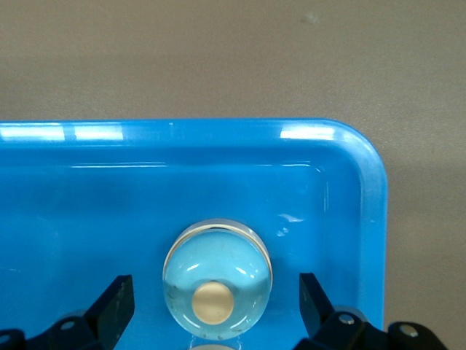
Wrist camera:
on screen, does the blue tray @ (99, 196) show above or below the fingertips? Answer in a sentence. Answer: In the shot, the blue tray @ (99, 196) is above the fingertips.
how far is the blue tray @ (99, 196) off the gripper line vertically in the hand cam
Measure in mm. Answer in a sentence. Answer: In the wrist view, the vertical jog that puts the tool tip in line with the blue tray is 46 millimeters up.
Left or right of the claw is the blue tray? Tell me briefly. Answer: Measured against the claw, the blue tray lies left.
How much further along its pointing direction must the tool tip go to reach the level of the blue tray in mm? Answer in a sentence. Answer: The fingertips would draw level with the blue tray after a forward move of 14 millimeters.
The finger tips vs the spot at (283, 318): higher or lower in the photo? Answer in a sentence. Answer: In the photo, the finger tips appear higher than the spot at (283, 318).
